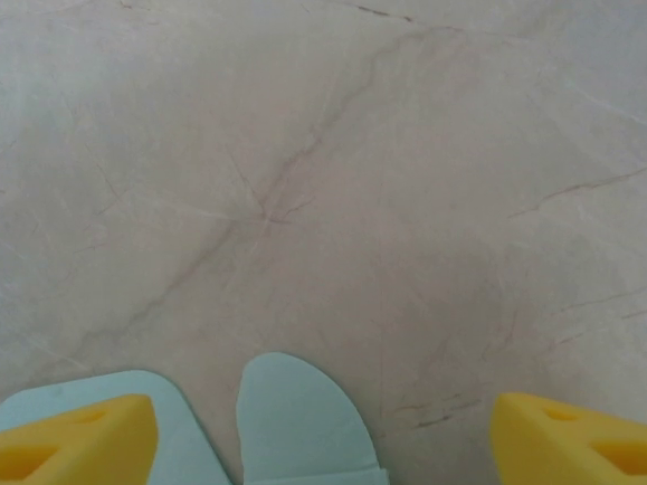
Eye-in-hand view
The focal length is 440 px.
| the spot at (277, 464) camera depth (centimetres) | 11.4 |
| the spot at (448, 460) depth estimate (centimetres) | 10.3 |
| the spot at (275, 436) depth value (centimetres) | 11.5 |
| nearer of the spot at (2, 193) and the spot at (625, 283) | spot at (625, 283) |
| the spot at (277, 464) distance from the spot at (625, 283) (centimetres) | 9.6 |
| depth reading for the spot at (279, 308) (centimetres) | 12.2 |
